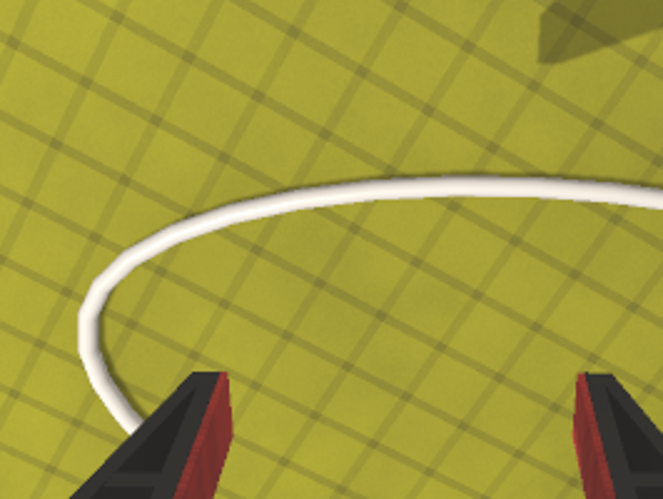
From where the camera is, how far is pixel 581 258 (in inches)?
9.19

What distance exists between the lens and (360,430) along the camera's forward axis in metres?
0.265

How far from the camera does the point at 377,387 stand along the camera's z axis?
0.847 ft

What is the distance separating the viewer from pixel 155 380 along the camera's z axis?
26.5 centimetres

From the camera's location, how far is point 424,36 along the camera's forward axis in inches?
8.40

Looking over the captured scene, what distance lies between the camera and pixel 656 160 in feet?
0.719
